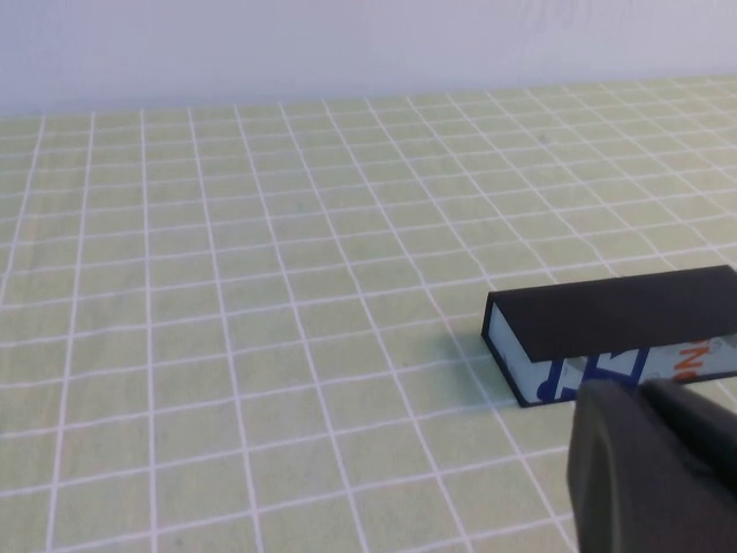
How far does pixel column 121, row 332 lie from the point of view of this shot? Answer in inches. approximately 18.4 inches
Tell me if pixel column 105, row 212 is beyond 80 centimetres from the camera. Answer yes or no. no
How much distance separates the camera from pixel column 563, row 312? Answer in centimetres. approximately 42.9 centimetres
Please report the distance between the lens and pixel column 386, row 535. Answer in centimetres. approximately 34.6 centimetres
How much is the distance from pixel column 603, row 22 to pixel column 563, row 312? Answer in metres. approximately 0.534 metres
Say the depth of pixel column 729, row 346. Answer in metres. approximately 0.418 metres
